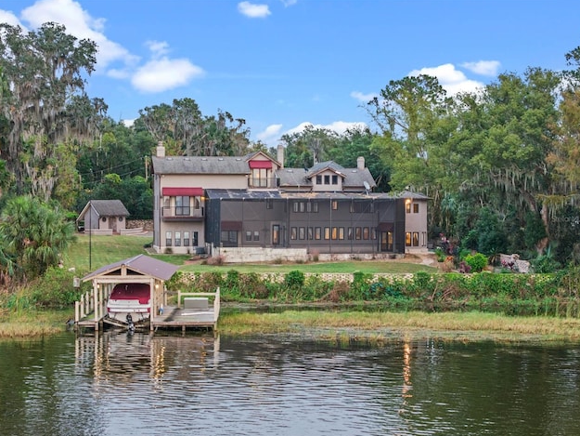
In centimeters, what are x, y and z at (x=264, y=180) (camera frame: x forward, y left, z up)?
(7850, 241, 344)

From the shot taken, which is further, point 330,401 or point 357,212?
point 357,212

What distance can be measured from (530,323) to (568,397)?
15120mm

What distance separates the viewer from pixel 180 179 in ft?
245

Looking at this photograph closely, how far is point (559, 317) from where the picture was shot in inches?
1758

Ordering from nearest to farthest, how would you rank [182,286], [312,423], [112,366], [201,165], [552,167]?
[312,423], [112,366], [182,286], [552,167], [201,165]

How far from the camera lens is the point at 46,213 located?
46868 mm

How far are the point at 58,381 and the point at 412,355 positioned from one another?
1385 cm

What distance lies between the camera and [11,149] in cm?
7199

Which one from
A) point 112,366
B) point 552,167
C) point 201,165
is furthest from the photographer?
point 201,165

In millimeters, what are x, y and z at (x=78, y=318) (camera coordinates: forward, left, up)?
(40242, 10041, -4756)

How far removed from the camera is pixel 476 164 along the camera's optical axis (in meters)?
64.1

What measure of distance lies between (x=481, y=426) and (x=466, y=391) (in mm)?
4072

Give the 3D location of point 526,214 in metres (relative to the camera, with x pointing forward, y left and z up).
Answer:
(66.45, -18.54, 0.29)

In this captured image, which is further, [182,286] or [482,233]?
[482,233]

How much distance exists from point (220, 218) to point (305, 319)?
2713 centimetres

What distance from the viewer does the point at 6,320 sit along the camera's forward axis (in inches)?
1601

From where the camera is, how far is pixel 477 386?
93.4ft

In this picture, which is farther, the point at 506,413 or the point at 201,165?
the point at 201,165

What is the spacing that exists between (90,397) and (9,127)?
48.2 metres

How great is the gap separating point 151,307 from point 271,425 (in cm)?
1743

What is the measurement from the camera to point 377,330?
40.5 meters

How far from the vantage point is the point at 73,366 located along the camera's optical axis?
3104 centimetres
